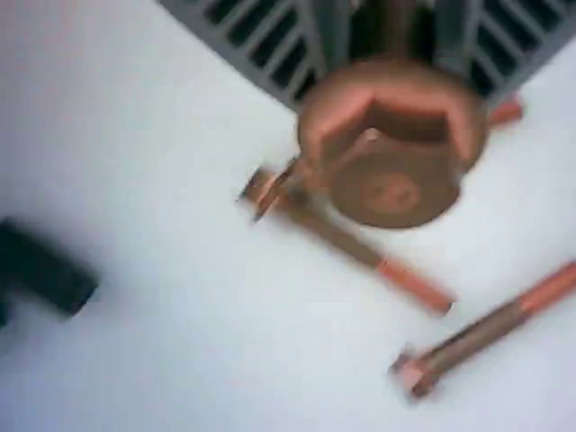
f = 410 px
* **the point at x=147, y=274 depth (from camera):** 27.0 cm
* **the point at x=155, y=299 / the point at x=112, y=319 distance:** 2.9 cm
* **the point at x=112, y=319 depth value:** 26.6 cm
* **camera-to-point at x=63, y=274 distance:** 24.6 cm
